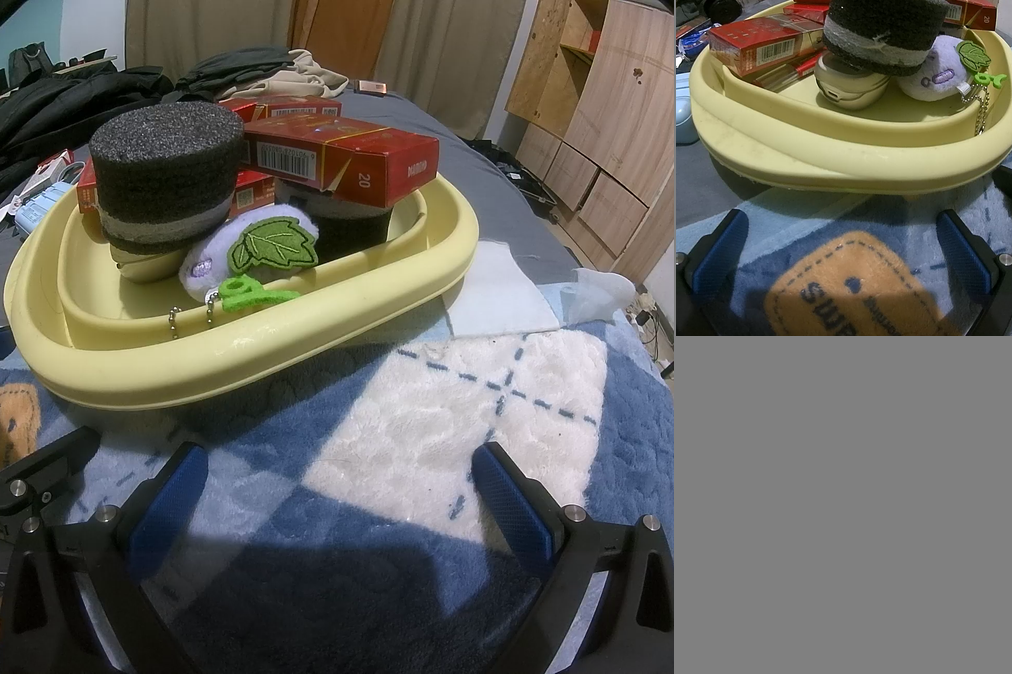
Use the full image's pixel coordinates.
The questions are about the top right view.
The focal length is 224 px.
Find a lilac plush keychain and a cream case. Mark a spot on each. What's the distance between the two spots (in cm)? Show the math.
Lilac plush keychain: pixel (937, 81), depth ≈ 12.1 cm
Cream case: pixel (847, 88), depth ≈ 11.7 cm
Gap across the image ≈ 5.6 cm
Depth gap = 12.1 - 11.7 = 0.4 cm
Distance = √(gap across the image² + depth gap²) = √(5.6² + 0.4²) = 5.6 cm
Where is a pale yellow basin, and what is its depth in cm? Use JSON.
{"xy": [844, 160], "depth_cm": 7.8}
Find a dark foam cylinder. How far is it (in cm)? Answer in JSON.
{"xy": [883, 20], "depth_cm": 8.2}
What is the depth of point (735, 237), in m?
0.089
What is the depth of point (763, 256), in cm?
9.1
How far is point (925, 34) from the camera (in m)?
0.088
